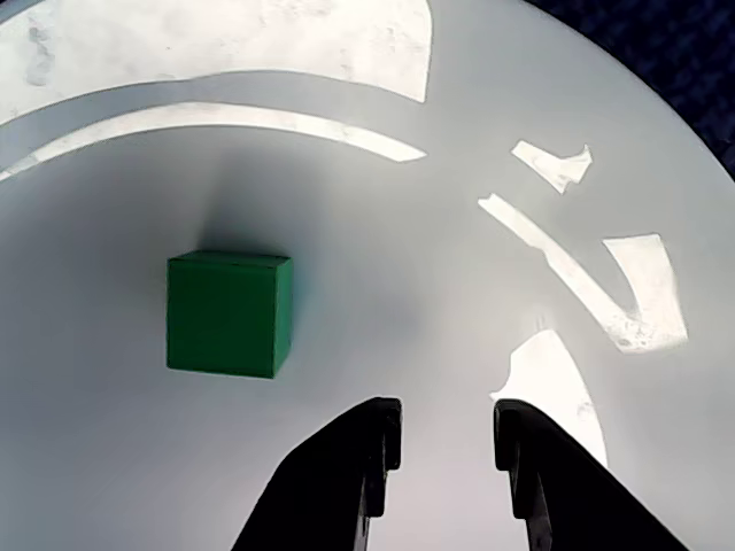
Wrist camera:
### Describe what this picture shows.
A green cube sits on a shiny white plate with bright reflections, and two black gripper fingers reach in from the bottom.

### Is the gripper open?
Yes, its fingers are apart.

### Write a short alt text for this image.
Black gripper fingers over a glossy white plate holding a green cube.

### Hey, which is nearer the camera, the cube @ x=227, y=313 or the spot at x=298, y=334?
the cube @ x=227, y=313

